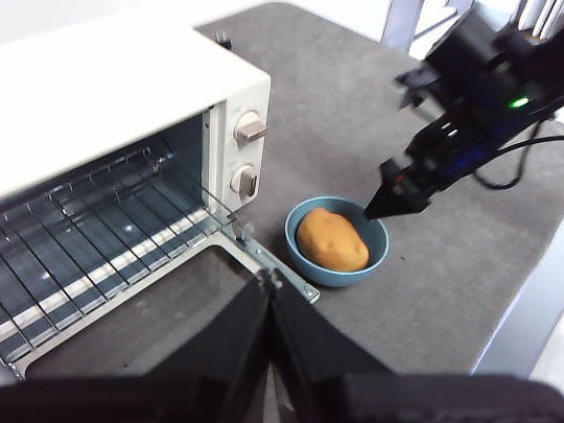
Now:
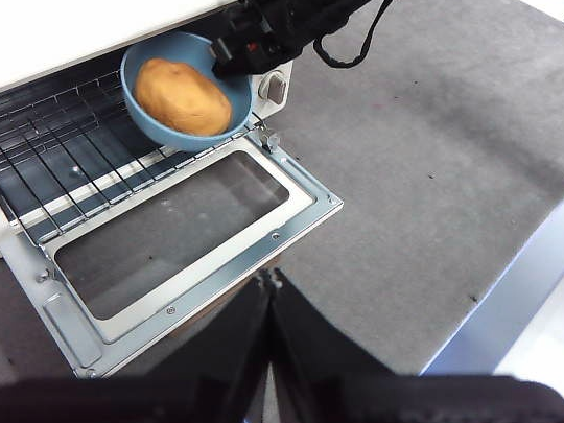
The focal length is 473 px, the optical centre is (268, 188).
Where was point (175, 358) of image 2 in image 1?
on the gripper
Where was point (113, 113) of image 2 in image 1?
[84, 215]
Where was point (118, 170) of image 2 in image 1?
[90, 275]
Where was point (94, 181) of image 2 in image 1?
[65, 288]
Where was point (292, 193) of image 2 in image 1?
hidden
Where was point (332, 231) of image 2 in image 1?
hidden
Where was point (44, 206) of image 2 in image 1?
[13, 318]
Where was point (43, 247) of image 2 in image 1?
[13, 365]
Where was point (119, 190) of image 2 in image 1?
[91, 296]
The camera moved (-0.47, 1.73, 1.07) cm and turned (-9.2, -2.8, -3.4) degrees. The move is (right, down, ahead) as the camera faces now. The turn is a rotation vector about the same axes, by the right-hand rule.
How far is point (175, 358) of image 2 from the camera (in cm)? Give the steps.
Match in image 1: it moves with the camera, so can't triangulate
Depth by eye ≈ 8.4 cm
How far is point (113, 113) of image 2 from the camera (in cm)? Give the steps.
Match in image 1: (84, 215)
Lens distortion: small
With the camera's turn undone = (84, 215) rotated by (9.2, 2.8, 3.4) degrees = (110, 129)
Shift in y = 129 - 113 = 16 px
Pixels from centre = 129 - 188 = -59 px
Depth = (focal length · move down - pixels from centre · move ahead) / shift = (473 · 1.73 - (-59) · 1.07) / 16 = (818.29 - (-63.13)) / 16 = 881.42 / 16 = 55.1 cm
